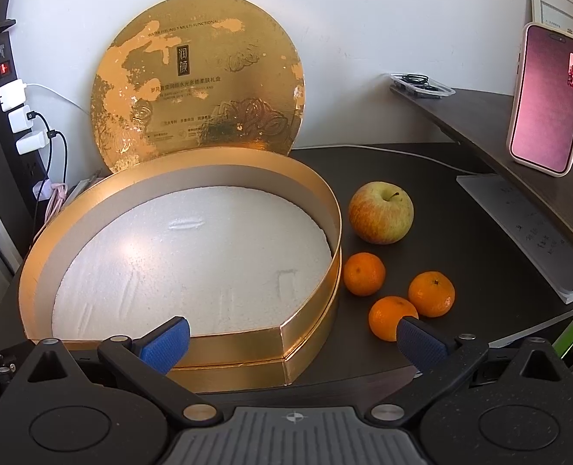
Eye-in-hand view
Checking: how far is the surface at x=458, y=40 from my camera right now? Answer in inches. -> About 19.4 in.
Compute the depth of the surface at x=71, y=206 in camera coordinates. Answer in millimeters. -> About 369 mm.
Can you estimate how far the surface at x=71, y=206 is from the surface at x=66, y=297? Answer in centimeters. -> About 12.6 cm.
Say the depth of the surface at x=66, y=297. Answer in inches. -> About 12.8 in.
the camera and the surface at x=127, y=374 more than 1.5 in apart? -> Yep.
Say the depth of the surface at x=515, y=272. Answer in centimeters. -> About 32.8 cm.
